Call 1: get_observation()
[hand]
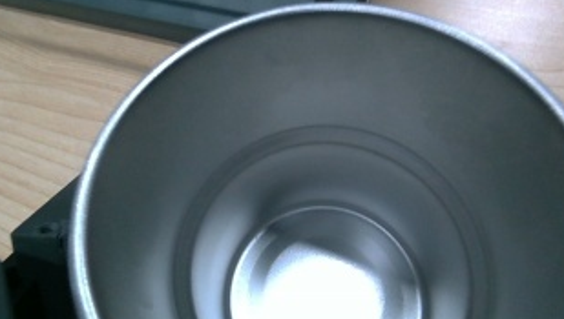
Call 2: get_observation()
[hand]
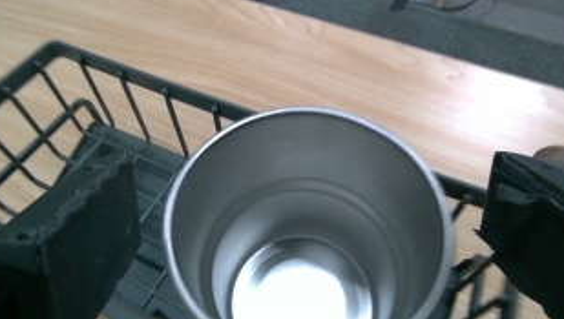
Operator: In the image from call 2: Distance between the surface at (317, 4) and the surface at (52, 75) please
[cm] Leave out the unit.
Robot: 111.1
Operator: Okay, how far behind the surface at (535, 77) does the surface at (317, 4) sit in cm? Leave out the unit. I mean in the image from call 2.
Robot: 20.7
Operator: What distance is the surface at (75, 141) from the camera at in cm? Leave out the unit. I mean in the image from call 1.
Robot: 17.4
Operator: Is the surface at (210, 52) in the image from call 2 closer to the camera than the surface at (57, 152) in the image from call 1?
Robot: no
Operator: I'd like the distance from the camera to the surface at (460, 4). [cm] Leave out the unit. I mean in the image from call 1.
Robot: 19.6
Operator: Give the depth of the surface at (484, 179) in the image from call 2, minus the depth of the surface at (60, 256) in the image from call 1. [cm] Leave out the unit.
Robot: 19.9
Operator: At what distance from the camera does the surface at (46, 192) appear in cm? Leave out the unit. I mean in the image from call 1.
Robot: 16.1
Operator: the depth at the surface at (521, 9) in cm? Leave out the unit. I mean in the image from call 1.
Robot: 19.1
